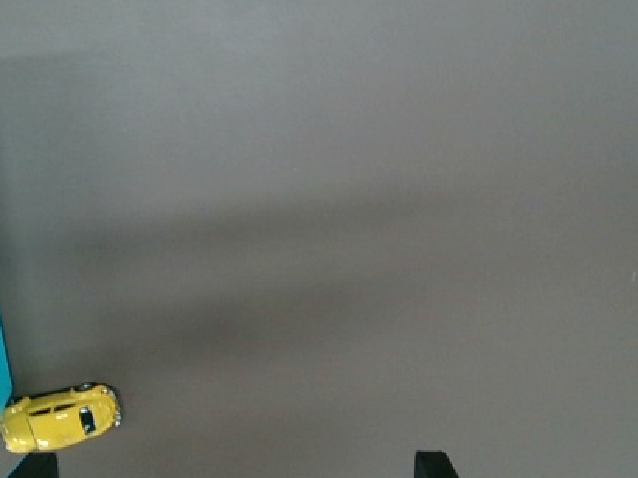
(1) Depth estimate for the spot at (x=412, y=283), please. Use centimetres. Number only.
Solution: 56.8
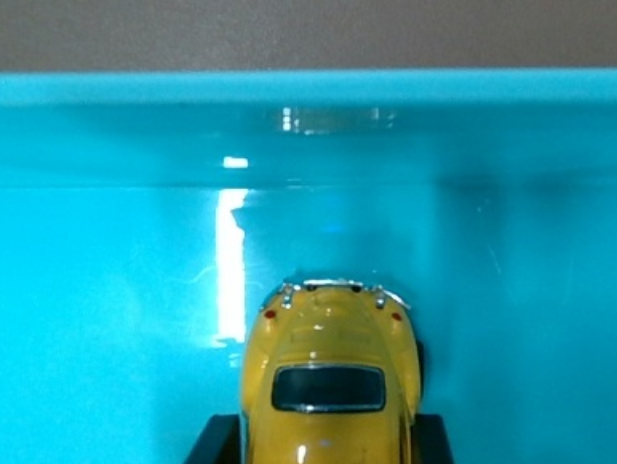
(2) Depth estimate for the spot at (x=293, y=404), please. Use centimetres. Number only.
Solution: 14.1
